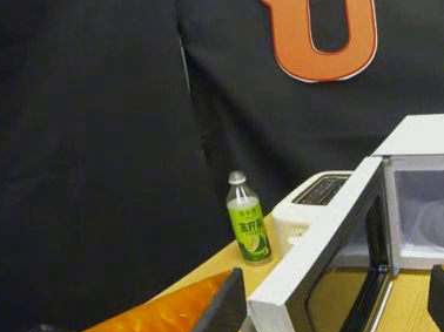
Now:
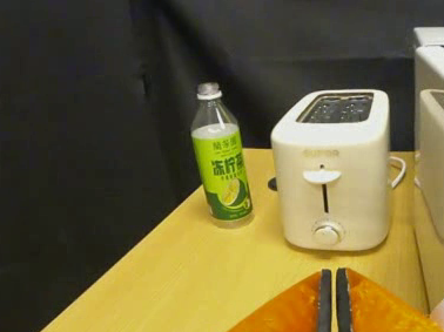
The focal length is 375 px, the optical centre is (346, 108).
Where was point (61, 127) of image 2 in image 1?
[140, 185]
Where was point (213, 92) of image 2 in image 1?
[239, 178]
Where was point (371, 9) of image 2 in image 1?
[381, 94]
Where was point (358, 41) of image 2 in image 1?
[371, 121]
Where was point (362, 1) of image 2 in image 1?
[373, 86]
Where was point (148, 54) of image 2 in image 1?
[207, 129]
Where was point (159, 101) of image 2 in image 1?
[217, 166]
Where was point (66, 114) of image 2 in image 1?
[143, 176]
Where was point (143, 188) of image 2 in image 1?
[205, 230]
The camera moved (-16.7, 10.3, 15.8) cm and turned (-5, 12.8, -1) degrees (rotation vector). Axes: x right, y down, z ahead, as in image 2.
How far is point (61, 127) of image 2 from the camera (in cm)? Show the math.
In image 1: (140, 185)
Lens distortion: too large to triangulate
Depth ~ 55.3 cm
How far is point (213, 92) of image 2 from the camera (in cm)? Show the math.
In image 1: (239, 178)
Lens distortion: too large to triangulate
Depth ~ 41.7 cm
